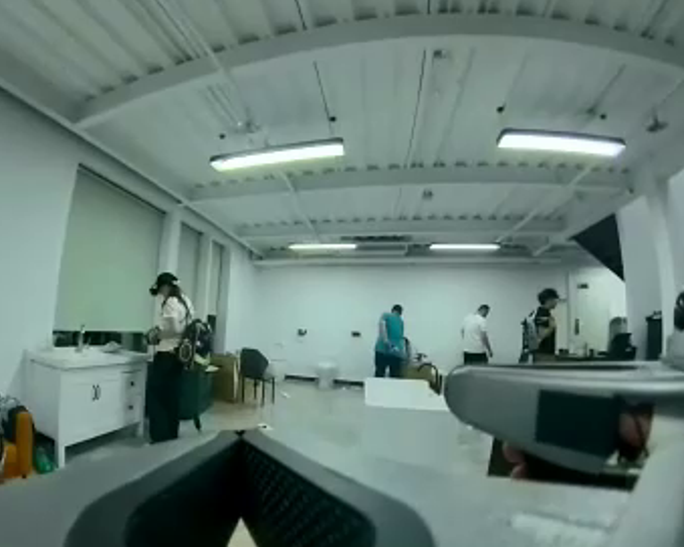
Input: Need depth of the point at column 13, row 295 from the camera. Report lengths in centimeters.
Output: 129.7 cm from the camera.
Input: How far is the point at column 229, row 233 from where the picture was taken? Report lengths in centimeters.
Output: Maybe 480.2 cm.
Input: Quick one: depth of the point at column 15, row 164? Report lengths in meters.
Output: About 1.277 m from the camera.
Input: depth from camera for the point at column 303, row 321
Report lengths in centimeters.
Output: That's 584.9 cm.
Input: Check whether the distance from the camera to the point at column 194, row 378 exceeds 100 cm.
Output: Yes.
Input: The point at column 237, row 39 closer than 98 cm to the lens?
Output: No.
